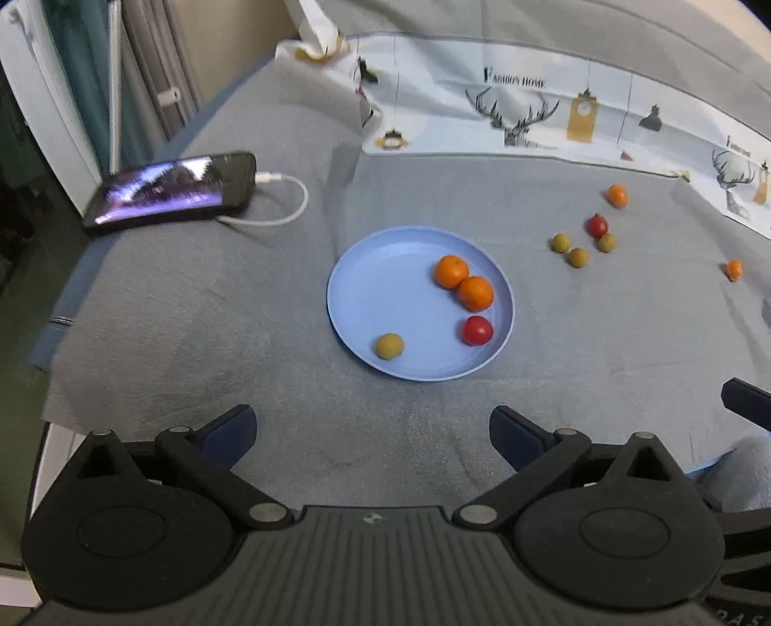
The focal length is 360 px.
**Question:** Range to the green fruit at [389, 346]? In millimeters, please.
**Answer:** 338

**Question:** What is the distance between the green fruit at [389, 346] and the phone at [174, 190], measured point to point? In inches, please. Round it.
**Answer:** 9

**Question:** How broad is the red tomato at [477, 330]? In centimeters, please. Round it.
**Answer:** 3

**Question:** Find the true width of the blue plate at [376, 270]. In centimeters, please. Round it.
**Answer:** 20

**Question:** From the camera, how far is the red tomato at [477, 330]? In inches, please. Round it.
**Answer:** 14

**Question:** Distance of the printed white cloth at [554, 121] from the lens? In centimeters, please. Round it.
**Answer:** 56

